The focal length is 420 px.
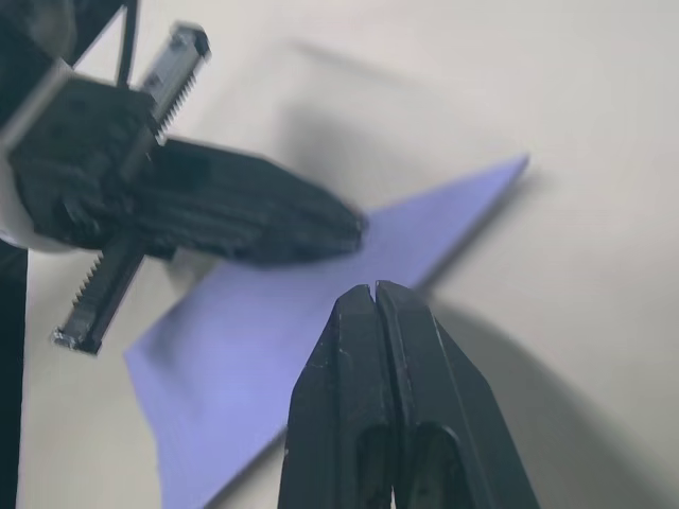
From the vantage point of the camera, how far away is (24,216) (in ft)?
0.389

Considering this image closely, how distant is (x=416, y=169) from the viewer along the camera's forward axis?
0.412 ft

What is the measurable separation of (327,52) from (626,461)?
179mm

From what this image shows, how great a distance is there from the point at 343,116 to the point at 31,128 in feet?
0.328

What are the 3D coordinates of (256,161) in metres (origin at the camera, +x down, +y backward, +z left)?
(-0.029, -0.133, 0.027)

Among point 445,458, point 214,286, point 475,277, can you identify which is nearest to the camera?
point 445,458

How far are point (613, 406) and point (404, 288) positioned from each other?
0.155 feet

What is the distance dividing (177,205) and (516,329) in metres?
0.100

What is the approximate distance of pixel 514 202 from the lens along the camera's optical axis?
0.106m

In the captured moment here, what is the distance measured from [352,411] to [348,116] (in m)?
0.123

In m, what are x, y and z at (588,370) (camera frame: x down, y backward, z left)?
(0.025, -0.085, -0.051)

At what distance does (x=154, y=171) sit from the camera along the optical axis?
0.422ft

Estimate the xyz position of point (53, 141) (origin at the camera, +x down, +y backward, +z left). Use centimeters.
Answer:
(-3.0, -11.2, 7.8)

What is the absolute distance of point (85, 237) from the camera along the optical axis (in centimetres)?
13.2

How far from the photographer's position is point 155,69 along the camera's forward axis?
0.417 feet

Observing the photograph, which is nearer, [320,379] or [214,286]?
[320,379]

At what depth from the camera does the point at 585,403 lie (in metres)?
0.083

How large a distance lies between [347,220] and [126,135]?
0.226ft

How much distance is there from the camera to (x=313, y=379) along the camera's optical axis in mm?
65

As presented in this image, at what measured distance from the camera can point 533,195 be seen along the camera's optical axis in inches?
4.10

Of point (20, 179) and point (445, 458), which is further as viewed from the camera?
point (20, 179)

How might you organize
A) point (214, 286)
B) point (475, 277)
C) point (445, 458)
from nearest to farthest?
point (445, 458) < point (475, 277) < point (214, 286)
